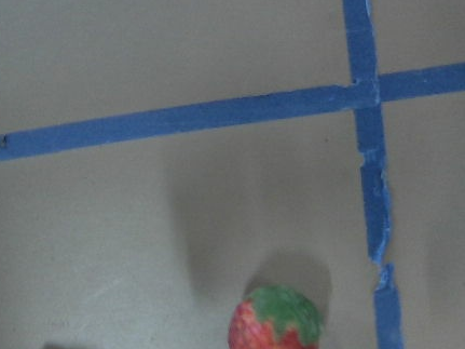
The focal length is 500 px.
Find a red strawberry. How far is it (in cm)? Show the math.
Pixel: (274, 332)
Opposite edges: (229, 334), (319, 334)
Apparent size = 319 - 229 = 90 px
Physical size ~ 3.3 cm
Distance from the camera = focal length * physical size / apparent size = 500 * 3.3 / 90 = 18.3 cm
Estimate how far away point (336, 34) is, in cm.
18.0
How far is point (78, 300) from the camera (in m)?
0.198
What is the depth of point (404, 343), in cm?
19.0
